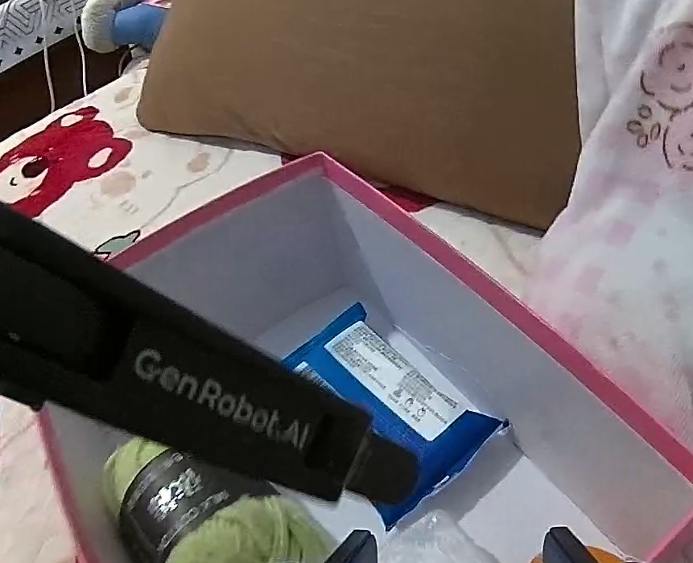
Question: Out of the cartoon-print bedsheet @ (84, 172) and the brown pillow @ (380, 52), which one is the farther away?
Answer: The cartoon-print bedsheet is the more distant one.

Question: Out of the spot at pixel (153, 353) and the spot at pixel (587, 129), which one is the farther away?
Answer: The spot at pixel (587, 129) is the more distant one.

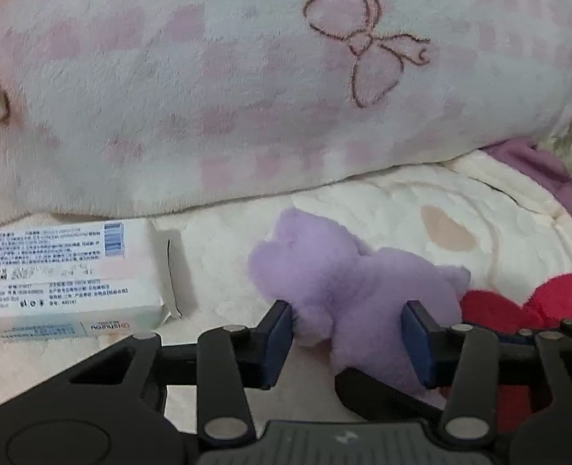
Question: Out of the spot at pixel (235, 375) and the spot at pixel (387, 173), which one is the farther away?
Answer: The spot at pixel (387, 173) is the more distant one.

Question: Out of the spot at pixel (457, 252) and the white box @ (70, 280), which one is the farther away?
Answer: The spot at pixel (457, 252) is the more distant one.

